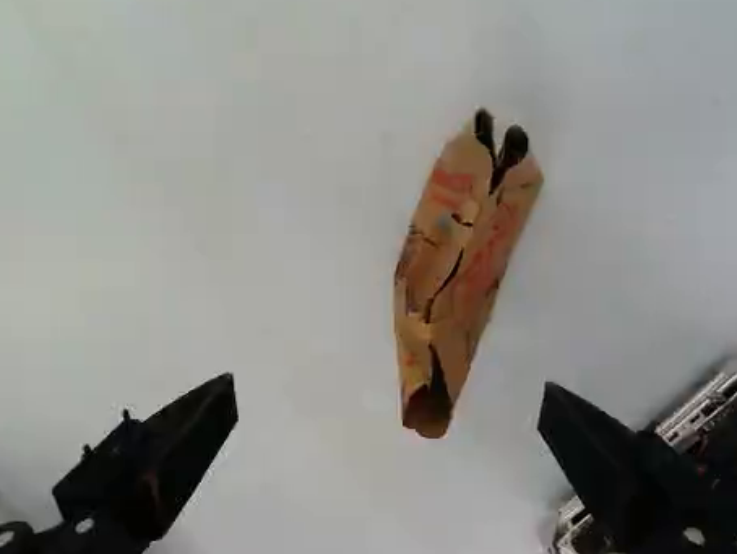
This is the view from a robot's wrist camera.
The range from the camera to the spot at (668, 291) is 69.1 centimeters.
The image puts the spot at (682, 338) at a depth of 70.2 centimeters.
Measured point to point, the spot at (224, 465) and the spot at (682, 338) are 106.1 centimeters apart.
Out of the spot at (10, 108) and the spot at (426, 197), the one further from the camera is the spot at (10, 108).
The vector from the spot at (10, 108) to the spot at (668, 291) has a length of 134.9 centimeters.
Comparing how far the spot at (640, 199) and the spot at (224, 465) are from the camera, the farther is the spot at (224, 465).
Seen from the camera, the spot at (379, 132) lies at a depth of 73.2 centimeters.
